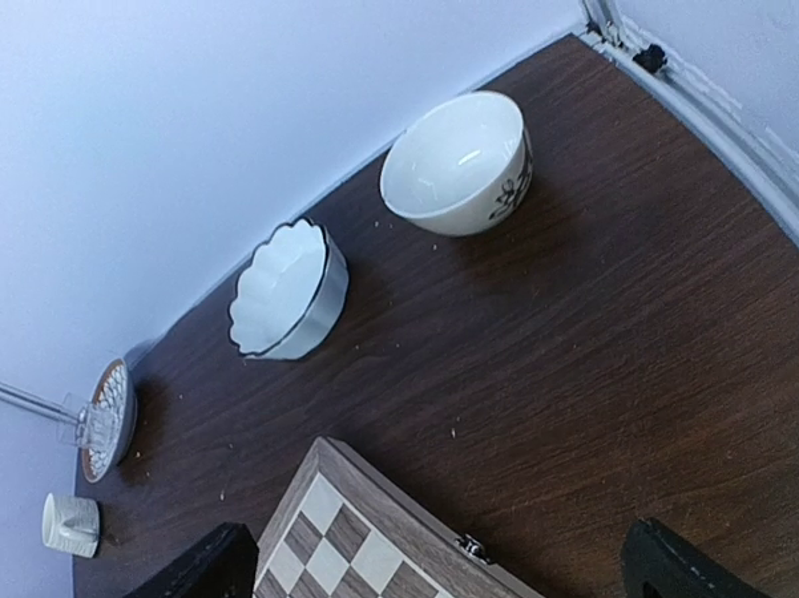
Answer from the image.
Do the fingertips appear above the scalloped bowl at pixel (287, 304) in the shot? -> No.
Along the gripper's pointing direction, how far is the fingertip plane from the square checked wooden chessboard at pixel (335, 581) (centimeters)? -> ~10.3cm.
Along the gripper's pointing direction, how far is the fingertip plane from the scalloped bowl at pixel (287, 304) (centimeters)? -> ~33.6cm.
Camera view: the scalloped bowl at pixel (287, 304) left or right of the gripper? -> Left.
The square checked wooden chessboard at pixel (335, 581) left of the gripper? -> Yes.
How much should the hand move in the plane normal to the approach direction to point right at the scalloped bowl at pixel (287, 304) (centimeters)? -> Left 14.5cm, down 7.6cm.
